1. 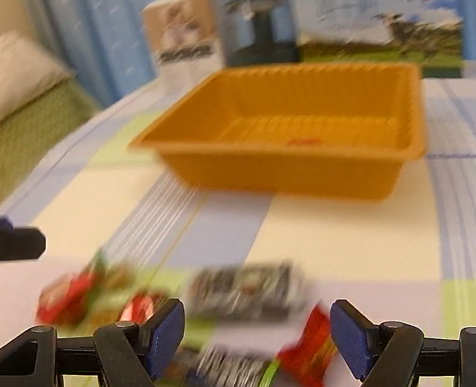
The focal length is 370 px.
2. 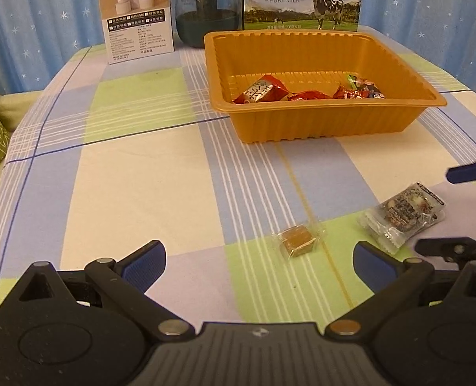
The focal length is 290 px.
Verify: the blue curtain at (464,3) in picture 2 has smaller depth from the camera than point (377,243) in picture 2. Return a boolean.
False
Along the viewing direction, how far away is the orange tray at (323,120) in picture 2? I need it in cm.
28.8 cm.
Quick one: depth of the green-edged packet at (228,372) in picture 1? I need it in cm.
18.7 cm.
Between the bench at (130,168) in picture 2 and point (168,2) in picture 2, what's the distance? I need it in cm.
35.5 cm.
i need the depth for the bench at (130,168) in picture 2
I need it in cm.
29.4 cm.
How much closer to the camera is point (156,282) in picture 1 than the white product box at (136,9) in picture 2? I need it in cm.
14.7 cm.
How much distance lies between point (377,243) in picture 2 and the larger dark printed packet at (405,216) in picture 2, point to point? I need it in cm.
3.2 cm.
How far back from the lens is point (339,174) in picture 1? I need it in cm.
29.8 cm.
